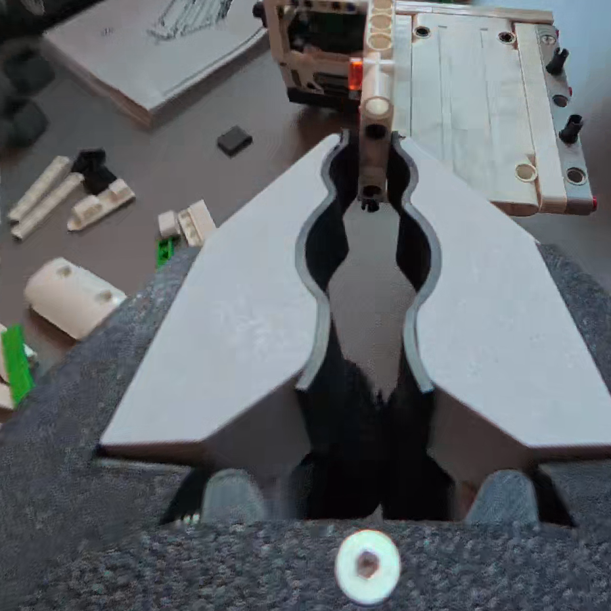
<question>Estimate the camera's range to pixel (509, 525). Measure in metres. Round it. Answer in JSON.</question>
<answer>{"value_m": 0.06}</answer>
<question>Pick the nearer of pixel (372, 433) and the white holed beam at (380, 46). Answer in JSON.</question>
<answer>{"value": "white holed beam at (380, 46)"}</answer>
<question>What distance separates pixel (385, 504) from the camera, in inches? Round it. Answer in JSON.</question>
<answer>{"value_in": 8}</answer>
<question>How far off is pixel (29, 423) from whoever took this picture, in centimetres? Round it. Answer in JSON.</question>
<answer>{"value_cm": 8}</answer>
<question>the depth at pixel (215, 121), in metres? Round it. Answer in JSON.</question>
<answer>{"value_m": 0.33}</answer>
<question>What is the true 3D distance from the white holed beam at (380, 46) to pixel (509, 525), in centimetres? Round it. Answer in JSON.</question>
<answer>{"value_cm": 11}</answer>
